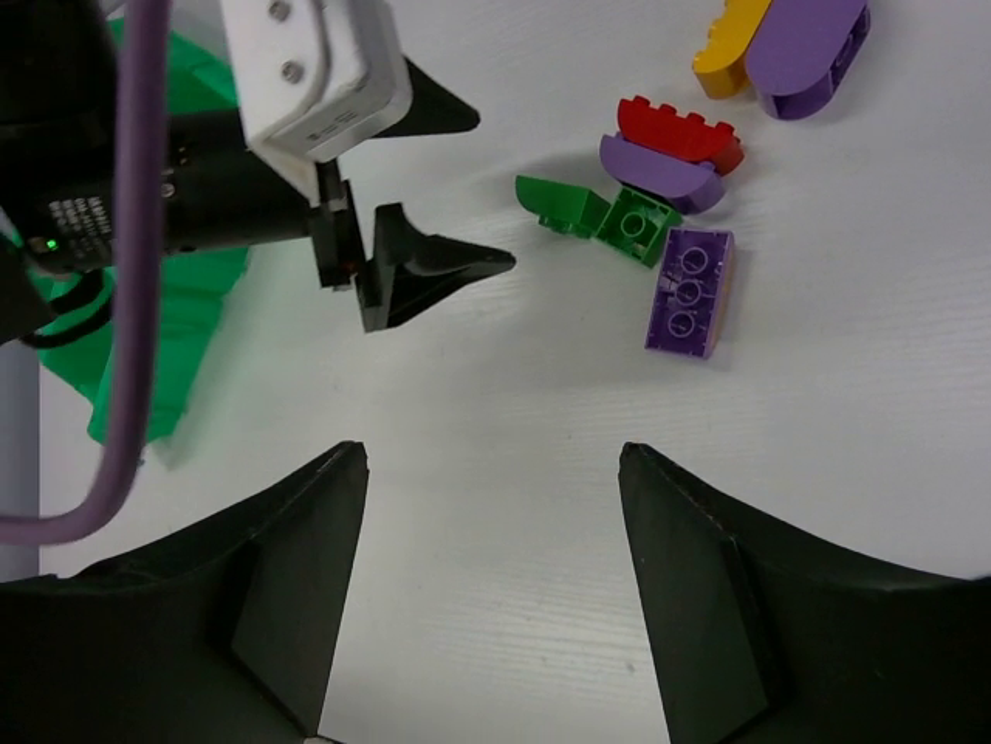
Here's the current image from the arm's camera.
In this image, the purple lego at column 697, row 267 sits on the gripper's right.
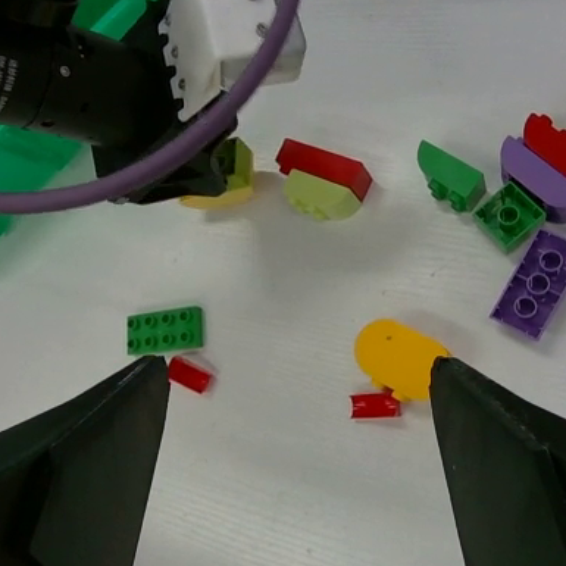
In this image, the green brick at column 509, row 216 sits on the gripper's right.
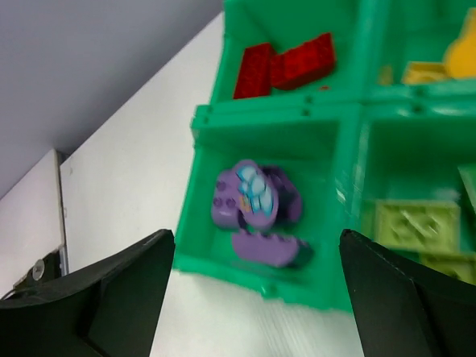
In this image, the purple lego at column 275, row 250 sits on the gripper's right.
